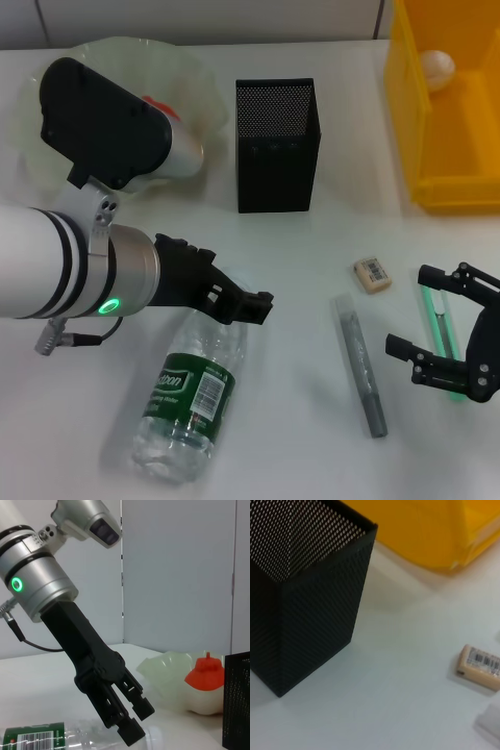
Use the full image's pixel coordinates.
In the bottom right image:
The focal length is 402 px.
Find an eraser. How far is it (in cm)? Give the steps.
Pixel: (480, 666)
Endpoints: (476, 683), (488, 653)
Size in the image = √((488 − 476)² + (683 − 653)²) = 32 px
Actual size ≈ 2.4 cm
Depth = focal length × actual size / size in the image = 402 × 2.4 / 32 = 30.1 cm
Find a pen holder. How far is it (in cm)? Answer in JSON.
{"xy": [285, 600], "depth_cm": 19.6}
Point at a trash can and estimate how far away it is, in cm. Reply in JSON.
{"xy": [418, 502], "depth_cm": 31.5}
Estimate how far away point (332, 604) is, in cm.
23.8
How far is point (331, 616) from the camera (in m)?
0.248
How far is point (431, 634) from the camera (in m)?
0.316
